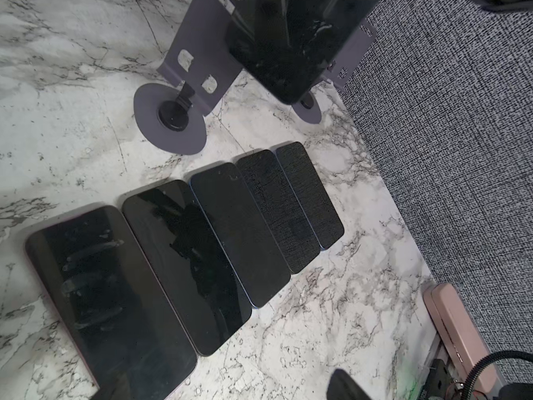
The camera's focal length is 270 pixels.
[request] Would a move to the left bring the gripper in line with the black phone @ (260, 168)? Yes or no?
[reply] no
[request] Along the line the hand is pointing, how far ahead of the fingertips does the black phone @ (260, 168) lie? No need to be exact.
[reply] ~27cm
